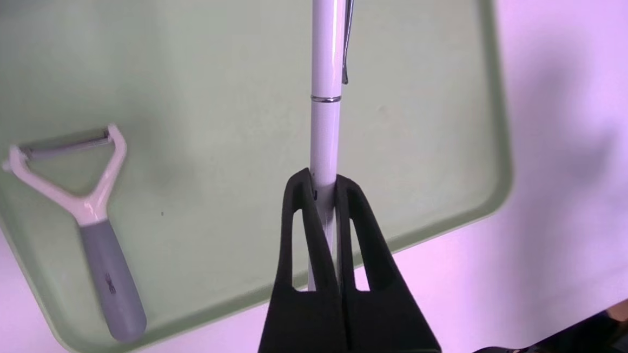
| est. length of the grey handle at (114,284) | 8 centimeters |
